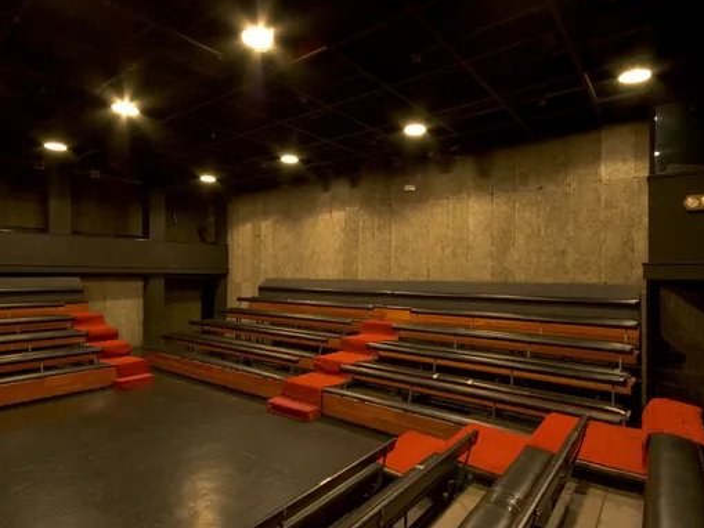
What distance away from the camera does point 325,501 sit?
1893 mm

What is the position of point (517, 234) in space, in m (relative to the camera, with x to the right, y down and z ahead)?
(2.28, -0.41, 5.71)

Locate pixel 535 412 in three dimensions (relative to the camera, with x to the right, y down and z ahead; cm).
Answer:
(154, 124, 349)

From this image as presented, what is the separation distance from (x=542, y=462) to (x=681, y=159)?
3284mm

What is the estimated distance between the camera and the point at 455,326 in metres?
5.09

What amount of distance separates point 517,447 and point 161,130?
552 cm

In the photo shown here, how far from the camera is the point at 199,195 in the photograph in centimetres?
993

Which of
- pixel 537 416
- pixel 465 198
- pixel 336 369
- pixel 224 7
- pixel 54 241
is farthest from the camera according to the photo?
pixel 54 241

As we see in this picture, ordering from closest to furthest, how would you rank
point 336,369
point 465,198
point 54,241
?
point 336,369 → point 465,198 → point 54,241

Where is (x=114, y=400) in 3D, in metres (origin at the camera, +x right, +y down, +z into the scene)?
(-2.84, 1.63, 5.23)

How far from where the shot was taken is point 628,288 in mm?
4647

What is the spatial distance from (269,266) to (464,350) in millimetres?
5415

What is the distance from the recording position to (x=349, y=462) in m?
3.42

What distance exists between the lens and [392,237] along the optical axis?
708 cm

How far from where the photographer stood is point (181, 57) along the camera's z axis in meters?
3.78

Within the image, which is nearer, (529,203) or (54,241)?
(529,203)

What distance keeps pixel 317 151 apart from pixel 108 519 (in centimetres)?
518

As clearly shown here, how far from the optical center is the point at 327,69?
12.9 ft

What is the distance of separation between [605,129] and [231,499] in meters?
5.50

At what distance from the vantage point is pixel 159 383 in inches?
236

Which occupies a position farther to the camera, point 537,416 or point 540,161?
point 540,161

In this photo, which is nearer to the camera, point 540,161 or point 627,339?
point 627,339

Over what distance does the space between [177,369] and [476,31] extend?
5.91m
